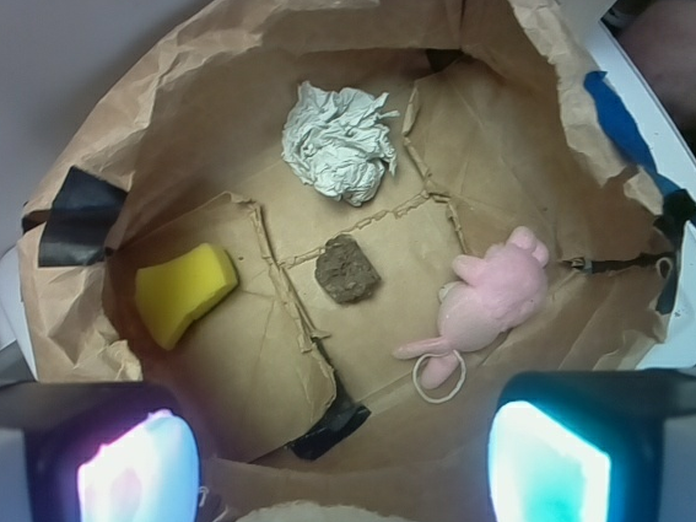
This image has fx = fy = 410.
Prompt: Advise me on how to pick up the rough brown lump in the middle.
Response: Grip it gently, as it may crumble.

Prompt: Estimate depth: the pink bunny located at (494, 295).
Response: 207 mm

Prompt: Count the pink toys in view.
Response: There is one pink toy.

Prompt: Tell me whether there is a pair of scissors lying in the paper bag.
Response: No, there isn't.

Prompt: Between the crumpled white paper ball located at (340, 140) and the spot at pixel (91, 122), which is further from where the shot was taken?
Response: The crumpled white paper ball located at (340, 140)

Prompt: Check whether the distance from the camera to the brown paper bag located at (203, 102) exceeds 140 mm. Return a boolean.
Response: True

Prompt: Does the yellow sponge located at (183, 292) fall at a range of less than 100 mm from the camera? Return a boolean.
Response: False

